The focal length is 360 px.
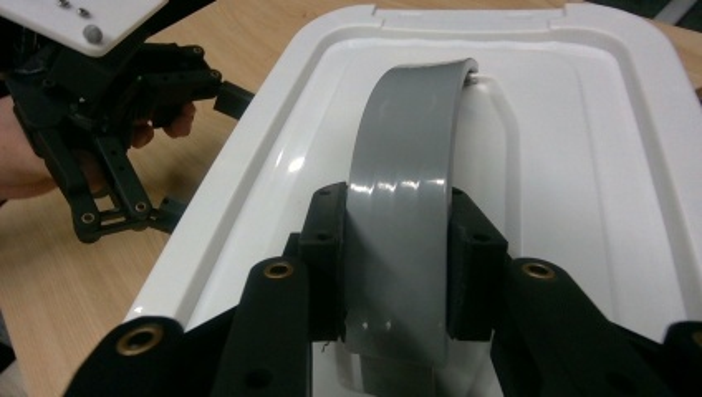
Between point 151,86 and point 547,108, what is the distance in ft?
0.699

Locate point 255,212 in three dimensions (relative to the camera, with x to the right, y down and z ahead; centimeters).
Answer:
(-4.0, 0.6, 15.4)

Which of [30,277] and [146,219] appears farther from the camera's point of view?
[30,277]

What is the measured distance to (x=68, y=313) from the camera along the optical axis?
260 millimetres

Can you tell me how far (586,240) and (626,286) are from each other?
0.064ft

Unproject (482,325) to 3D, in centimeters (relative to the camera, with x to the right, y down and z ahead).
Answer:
(2.8, 2.7, 7.6)

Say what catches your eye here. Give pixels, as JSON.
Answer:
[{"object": "grey handle", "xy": [406, 189]}]

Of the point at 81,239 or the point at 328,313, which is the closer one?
the point at 328,313

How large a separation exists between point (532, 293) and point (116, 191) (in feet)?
0.626

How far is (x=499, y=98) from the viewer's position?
0.540 feet

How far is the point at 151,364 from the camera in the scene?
5.0 centimetres

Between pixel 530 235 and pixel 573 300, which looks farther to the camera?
pixel 530 235

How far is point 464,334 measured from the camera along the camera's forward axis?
77 mm

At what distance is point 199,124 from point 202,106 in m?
0.027

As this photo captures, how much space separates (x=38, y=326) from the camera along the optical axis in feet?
0.843

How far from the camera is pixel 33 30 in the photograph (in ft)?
0.495

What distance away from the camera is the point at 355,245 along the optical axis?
3.43 inches

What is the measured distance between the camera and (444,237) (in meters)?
0.081
